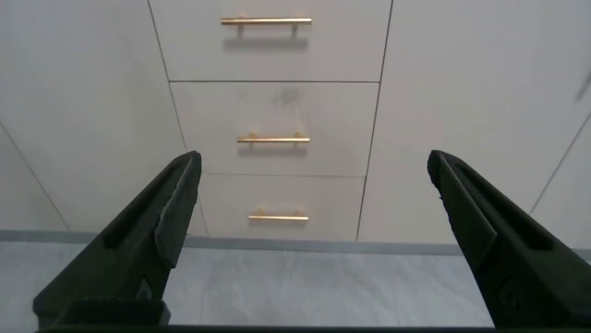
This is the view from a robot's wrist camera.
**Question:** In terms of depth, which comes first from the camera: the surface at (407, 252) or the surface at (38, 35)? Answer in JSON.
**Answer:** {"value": "surface at (38, 35)"}

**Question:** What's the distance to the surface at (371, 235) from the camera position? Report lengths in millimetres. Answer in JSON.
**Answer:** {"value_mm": 871}

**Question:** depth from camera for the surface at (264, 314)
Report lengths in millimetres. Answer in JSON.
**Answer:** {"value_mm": 789}

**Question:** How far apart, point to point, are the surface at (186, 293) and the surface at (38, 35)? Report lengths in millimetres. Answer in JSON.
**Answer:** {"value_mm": 686}

